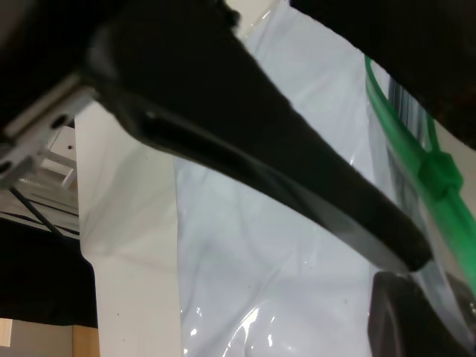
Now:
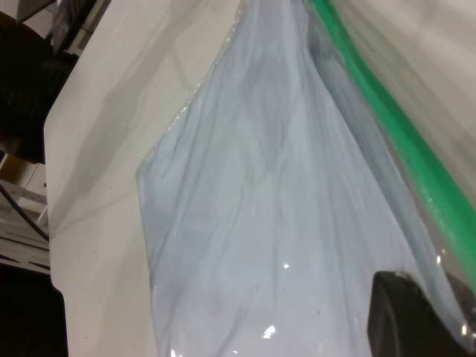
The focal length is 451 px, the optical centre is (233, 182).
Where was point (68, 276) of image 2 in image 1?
[99, 247]
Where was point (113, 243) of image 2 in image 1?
[149, 217]
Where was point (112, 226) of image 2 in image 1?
[148, 199]
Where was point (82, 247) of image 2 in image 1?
[115, 218]
